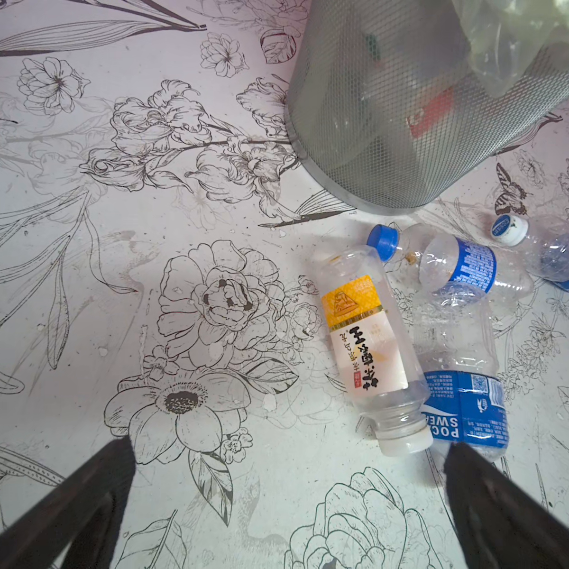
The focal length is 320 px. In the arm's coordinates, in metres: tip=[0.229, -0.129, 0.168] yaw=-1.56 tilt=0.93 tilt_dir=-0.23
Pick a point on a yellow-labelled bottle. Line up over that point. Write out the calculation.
Yellow-labelled bottle: at (379, 368)
Spot straight below the gripper: (222, 444)
Offset right in the image ~ 0.109 m
Offset up in the image ~ 0.049 m
Image right, in the arm's axes = (cos(yaw), sin(yaw)) = (cos(-1.56), sin(-1.56)) = (0.011, -1.000)
Image up, in the arm's axes = (-sin(yaw), cos(yaw)) = (1.000, 0.011)
Move = offset right * image right + offset up * image up = 0.109 * (0.011, -1.000) + 0.049 * (1.000, 0.011) = (0.050, -0.108) m
Goal = tip + move = (0.229, -0.129) + (0.050, -0.108) = (0.279, -0.237) m
Length of the move = sqrt(0.050**2 + (-0.108)**2) = 0.119 m
Lined up to begin with (within 0.02 m)? 0.119 >= 0.02, so no
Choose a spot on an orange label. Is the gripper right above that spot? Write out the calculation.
Orange label: at (351, 303)
Spot straight below the gripper: (222, 444)
Offset right in the image ~ 0.089 m
Offset up in the image ~ 0.096 m
Image right, in the arm's axes = (cos(yaw), sin(yaw)) = (cos(-1.56), sin(-1.56)) = (0.011, -1.000)
Image up, in the arm's axes = (-sin(yaw), cos(yaw)) = (1.000, 0.011)
Move = offset right * image right + offset up * image up = 0.089 * (0.011, -1.000) + 0.096 * (1.000, 0.011) = (0.097, -0.088) m
Goal = tip + move = (0.229, -0.129) + (0.097, -0.088) = (0.326, -0.217) m
Length of the move = sqrt(0.097**2 + (-0.088)**2) = 0.131 m
Lined up (within 0.02 m)? 0.131 >= 0.02, so no
